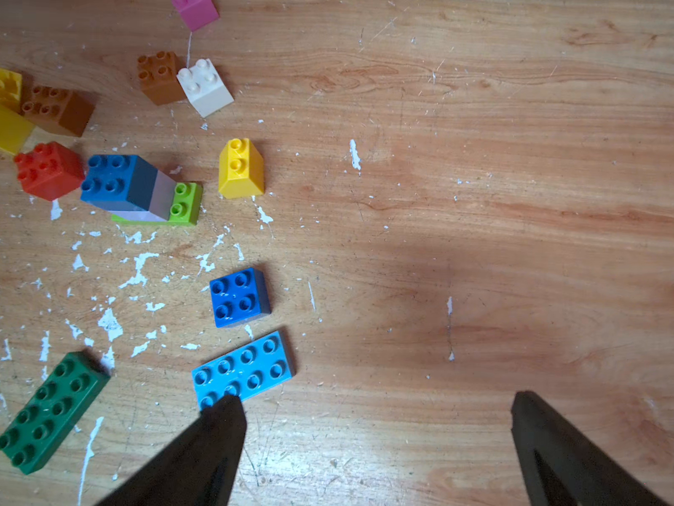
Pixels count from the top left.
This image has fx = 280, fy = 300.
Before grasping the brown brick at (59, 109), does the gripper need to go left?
yes
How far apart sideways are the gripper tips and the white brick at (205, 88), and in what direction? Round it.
left by 15 cm
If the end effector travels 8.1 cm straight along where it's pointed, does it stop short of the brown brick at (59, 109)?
yes
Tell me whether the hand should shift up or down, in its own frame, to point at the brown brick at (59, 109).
up
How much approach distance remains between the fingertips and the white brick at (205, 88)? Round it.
21 cm
